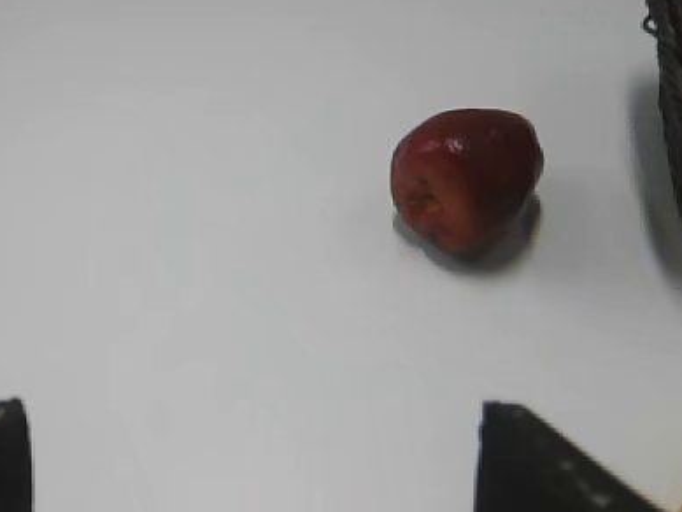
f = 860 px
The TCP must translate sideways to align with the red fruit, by 10.9cm to the right.
